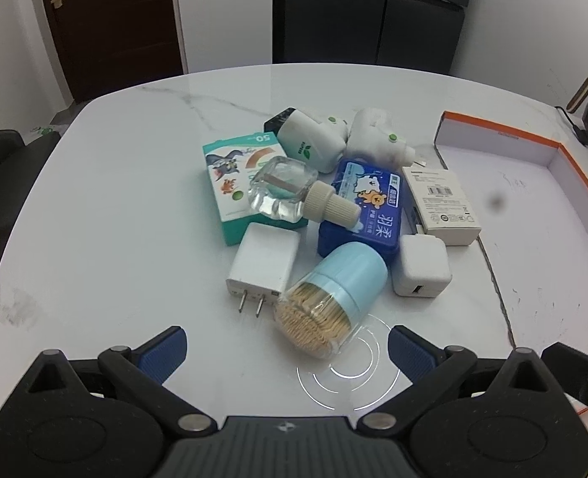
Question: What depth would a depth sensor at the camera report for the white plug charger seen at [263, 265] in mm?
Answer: Roughly 211 millimetres.

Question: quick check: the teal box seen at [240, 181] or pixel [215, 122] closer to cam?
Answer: The teal box seen at [240, 181].

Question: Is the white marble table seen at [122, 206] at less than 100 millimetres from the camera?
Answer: Nope.

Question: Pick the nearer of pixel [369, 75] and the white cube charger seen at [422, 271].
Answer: The white cube charger seen at [422, 271].

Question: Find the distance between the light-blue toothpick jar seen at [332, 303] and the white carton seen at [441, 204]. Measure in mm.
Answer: Roughly 150 millimetres.

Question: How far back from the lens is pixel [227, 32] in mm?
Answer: Roughly 992 millimetres.

